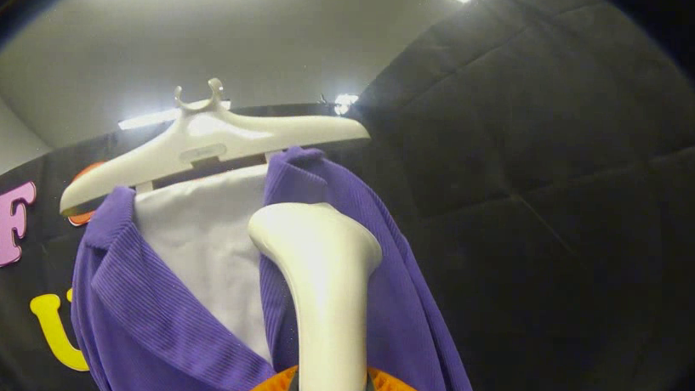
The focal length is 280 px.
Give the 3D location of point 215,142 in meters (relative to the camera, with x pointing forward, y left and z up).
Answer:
(0.274, 0.139, 0.072)

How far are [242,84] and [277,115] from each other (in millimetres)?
1854

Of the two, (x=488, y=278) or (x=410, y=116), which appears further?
(x=410, y=116)

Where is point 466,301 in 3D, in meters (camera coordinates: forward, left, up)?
(0.667, -0.337, -0.318)

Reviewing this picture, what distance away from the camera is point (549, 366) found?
408mm

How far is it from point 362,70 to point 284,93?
0.868 meters

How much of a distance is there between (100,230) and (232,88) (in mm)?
2731

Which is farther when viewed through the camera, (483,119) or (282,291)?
(483,119)

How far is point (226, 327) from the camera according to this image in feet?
0.616

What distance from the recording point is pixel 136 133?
0.826 metres

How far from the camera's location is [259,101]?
9.167 ft

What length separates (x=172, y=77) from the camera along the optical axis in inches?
74.02

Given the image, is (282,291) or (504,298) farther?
(504,298)

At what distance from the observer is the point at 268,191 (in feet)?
0.805

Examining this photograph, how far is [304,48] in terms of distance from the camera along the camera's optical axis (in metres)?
2.156

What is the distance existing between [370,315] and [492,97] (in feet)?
2.064

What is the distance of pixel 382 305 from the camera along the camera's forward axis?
23.2 centimetres
